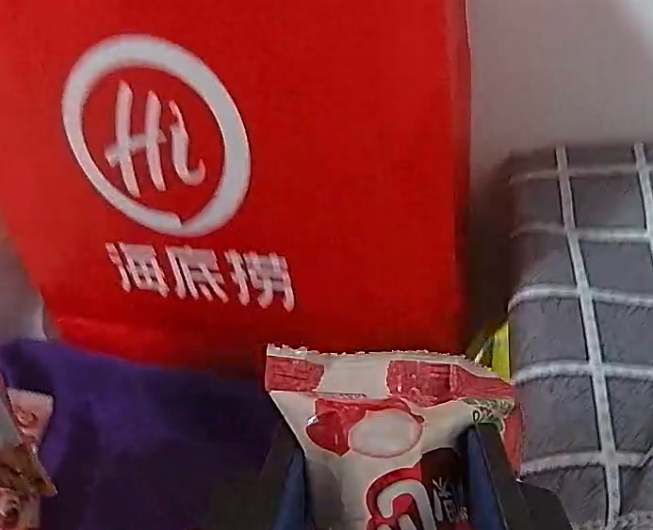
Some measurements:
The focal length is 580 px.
Q: How much distance separates the camera from the spot at column 31, row 280?
(A) 294 millimeters (B) 203 millimeters
A: (A) 294 millimeters
Q: Report the depth value at the spot at column 302, row 230.
(A) 446 millimeters (B) 220 millimeters
A: (B) 220 millimeters
Q: Find the depth of the spot at column 271, row 500.
(A) 181 millimeters (B) 87 millimeters (C) 374 millimeters
A: (B) 87 millimeters
Q: Determine the additional camera distance of the spot at column 110, row 478 over the spot at column 378, row 518.
(A) 98 millimeters (B) 166 millimeters
A: (B) 166 millimeters
Q: Estimate depth: the spot at column 416, row 56.
(A) 289 millimeters (B) 171 millimeters (C) 101 millimeters
A: (B) 171 millimeters
Q: Camera distance of the spot at column 509, row 30?
(A) 263 millimeters (B) 126 millimeters (C) 60 millimeters
A: (A) 263 millimeters
Q: Find the real distance, not the image one, between the spot at column 302, row 230 and the spot at column 110, row 478.
(A) 164 millimeters (B) 254 millimeters
A: (A) 164 millimeters
